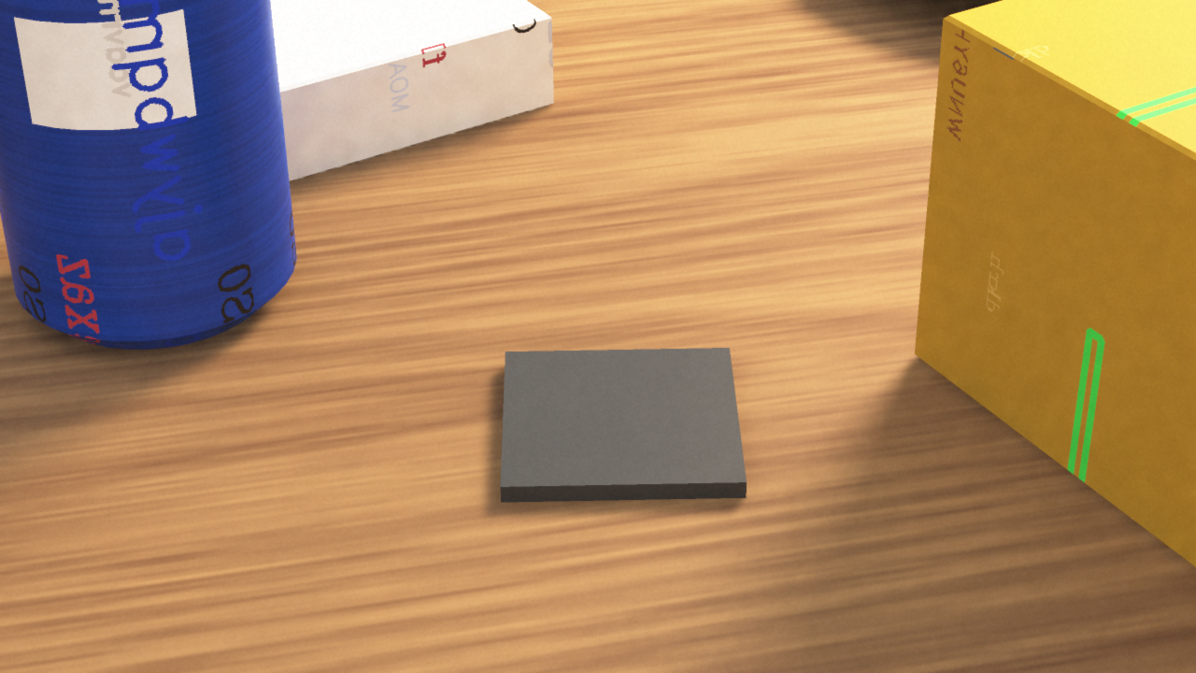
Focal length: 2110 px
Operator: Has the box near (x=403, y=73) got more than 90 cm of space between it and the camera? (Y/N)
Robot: N
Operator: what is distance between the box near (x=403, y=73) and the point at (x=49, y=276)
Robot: ~11.5 cm
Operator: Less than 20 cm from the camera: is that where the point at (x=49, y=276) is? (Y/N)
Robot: N
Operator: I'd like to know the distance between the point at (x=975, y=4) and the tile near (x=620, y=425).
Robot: ~23.6 cm
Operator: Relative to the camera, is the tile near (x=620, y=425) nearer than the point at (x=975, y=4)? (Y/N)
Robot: Y
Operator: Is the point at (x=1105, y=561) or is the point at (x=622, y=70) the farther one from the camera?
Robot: The point at (x=622, y=70)
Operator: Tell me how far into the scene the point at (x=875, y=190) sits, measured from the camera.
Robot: ~51.1 cm
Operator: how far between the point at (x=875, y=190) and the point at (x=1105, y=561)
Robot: ~14.5 cm
